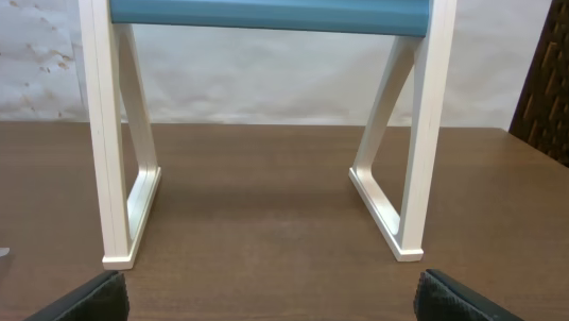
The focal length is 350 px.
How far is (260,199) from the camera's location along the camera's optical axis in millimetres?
434

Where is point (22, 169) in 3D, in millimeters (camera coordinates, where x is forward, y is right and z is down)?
(443, -346, 12)

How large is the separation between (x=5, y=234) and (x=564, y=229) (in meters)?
0.63

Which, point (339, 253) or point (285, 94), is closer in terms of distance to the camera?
point (339, 253)

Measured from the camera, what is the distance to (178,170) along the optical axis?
1.558 ft

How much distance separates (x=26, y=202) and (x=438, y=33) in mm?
466

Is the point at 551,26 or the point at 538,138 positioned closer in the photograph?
the point at 551,26

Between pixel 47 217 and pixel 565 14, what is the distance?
2.908 feet

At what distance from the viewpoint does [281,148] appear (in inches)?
22.14

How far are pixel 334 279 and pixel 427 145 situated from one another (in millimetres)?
154

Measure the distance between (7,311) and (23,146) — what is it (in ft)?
1.03

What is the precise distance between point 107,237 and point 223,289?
0.378 ft

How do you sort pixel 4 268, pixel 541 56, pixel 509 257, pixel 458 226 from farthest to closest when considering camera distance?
pixel 541 56 > pixel 458 226 > pixel 509 257 > pixel 4 268

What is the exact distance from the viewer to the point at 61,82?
22.02 inches

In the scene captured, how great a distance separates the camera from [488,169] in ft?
1.81

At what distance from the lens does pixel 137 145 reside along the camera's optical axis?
41.6 cm

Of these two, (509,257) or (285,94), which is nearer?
(509,257)

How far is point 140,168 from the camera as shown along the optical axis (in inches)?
17.41

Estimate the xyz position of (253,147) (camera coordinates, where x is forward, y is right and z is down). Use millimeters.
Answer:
(554, -50, -21)

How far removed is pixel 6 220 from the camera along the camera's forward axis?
357 mm

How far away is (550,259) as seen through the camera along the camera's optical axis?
380mm

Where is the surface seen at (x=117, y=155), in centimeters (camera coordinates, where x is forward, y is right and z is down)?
(29.0, -14.2, -0.4)

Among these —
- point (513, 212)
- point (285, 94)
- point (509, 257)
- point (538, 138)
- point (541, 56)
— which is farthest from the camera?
point (538, 138)
